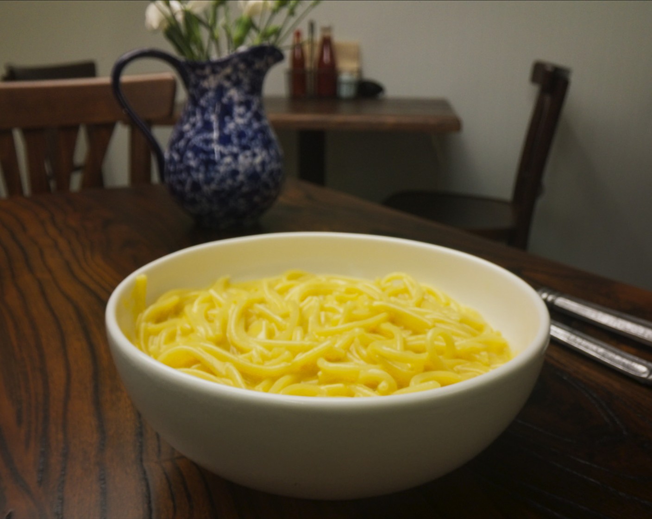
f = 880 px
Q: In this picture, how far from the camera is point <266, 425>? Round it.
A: Approximately 15 in.
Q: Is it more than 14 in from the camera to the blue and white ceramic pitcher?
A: Yes.
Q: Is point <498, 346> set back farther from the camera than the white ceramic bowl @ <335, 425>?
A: Yes.
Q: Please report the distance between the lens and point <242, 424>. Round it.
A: Approximately 15 in.
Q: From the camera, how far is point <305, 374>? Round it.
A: Approximately 19 in.
